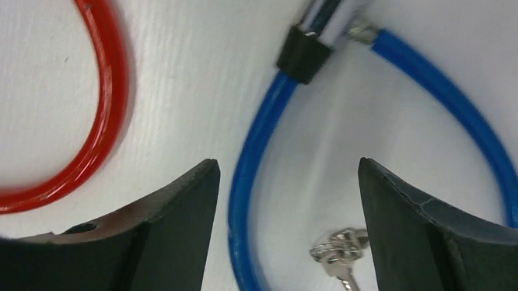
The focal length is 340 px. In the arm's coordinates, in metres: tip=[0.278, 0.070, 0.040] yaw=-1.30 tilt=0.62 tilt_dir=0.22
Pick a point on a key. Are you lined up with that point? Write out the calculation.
Key: pixel (336, 266)
Spot straight below the gripper: (287, 140)
Error right in the image ≈ 0.030 m
Error up in the image ≈ -0.082 m
Image right, in the arm's axes = (cos(yaw), sin(yaw)) = (cos(-1.30), sin(-1.30)) = (0.267, -0.964)
Image up, in the arm's axes = (-sin(yaw), cos(yaw)) = (0.964, 0.267)
Move = error right * image right + error up * image up = 0.030 * (0.267, -0.964) + (-0.082) * (0.964, 0.267) = (-0.071, -0.051) m
Target = tip + move = (0.278, 0.070) + (-0.071, -0.051) = (0.207, 0.019) m
Distance to move = sqrt((-0.071)^2 + (-0.051)^2) = 0.087 m
Lined up (within 0.02 m)? 0.087 >= 0.02, so no
